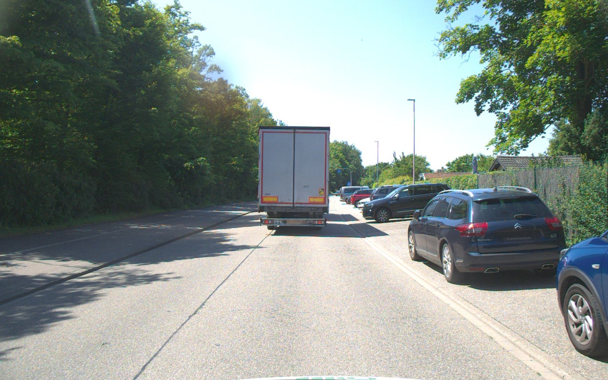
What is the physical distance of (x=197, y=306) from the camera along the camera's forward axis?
269 inches

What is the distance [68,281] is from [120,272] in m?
1.09

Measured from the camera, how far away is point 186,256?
497 inches

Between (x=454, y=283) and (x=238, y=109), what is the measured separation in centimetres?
4729

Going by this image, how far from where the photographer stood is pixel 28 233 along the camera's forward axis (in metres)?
16.6

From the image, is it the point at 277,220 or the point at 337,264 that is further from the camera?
the point at 277,220

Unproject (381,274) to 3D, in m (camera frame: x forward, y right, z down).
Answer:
(9.65, 1.36, 1.57)

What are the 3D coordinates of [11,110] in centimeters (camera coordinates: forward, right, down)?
(1399, -813, -198)

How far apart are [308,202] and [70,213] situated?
10.1 meters

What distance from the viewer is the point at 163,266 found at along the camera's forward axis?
1102 cm

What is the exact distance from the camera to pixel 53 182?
1958cm

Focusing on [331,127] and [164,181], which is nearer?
[331,127]

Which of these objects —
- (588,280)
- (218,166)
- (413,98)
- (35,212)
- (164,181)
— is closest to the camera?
(588,280)

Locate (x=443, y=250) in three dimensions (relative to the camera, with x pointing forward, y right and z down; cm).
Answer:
(899, 236, 107)

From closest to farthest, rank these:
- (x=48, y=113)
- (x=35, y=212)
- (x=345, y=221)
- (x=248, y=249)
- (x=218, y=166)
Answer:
1. (x=248, y=249)
2. (x=35, y=212)
3. (x=48, y=113)
4. (x=345, y=221)
5. (x=218, y=166)

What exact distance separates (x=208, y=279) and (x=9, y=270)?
4322 mm

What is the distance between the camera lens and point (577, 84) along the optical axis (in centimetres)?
1506

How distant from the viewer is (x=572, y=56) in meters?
13.9

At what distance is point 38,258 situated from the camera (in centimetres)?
1173

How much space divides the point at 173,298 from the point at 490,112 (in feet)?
52.0

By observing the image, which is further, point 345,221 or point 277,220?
point 345,221

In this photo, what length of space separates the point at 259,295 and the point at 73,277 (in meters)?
4.57

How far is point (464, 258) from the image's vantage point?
8.01 metres
